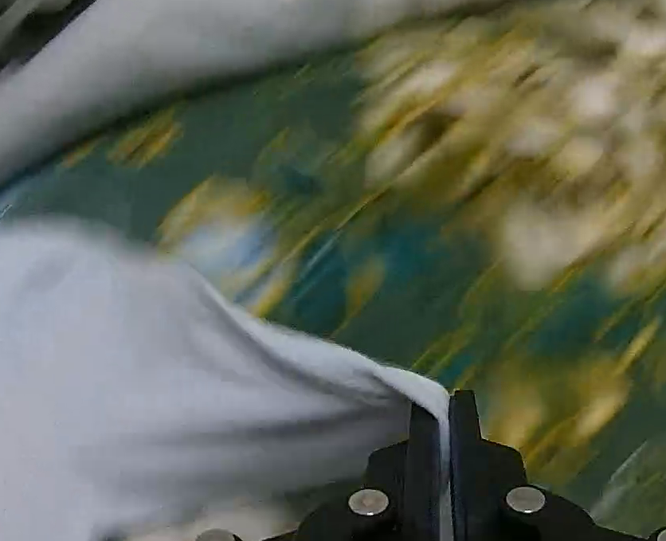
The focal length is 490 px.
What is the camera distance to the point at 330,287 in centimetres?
24.0

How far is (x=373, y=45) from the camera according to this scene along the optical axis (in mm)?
300

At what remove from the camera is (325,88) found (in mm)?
289

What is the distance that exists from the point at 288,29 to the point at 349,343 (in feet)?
0.631

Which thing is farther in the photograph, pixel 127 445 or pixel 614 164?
pixel 614 164

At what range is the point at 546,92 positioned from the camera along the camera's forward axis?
27.4 centimetres

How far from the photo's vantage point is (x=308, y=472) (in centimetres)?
19.0

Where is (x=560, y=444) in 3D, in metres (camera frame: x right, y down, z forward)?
(0.100, 0.080, 0.196)

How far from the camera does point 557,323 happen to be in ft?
0.717

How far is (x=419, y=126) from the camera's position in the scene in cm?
27.1

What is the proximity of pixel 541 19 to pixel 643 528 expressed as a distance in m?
0.334

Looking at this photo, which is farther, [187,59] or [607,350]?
[187,59]

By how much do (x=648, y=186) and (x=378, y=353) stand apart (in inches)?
7.26

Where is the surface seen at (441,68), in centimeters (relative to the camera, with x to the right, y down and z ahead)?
(6.4, -12.8, 28.7)

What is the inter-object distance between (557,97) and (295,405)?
23.9 cm

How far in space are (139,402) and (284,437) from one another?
0.237 feet

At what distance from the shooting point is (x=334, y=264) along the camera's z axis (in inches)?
9.62

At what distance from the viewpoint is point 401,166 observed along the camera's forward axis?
10.28 inches

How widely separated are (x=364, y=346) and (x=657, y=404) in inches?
5.80

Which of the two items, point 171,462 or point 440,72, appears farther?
point 440,72

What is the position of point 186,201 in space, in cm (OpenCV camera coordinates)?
(-8.4, -3.9, 27.0)
